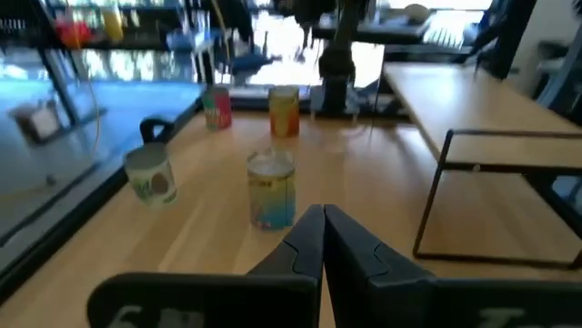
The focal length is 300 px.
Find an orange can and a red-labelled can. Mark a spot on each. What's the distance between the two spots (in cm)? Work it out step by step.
Orange can: pixel (284, 95), depth ≈ 62.9 cm
Red-labelled can: pixel (215, 97), depth ≈ 66.9 cm
Offset in the image plane ≈ 15.9 cm
Depth offset = 66.9 - 62.9 = 4.0 cm
Total distance = √(offset in the image plane² + depth offset²) = √(15.9² + 4.0²) = 16.4 cm
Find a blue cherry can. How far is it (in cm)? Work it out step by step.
Position in the image: (269, 163)
Opposite edges: (270, 148), (273, 229)
Apparent size = √((273 - 270)² + (229 - 148)²) = 81 px
Actual size ≈ 11.4 cm
Depth = focal length × actual size / apparent size = 300 × 11.4 / 81 = 42.2 cm
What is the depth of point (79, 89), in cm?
361.5
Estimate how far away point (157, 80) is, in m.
3.662
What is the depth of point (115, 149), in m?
2.438
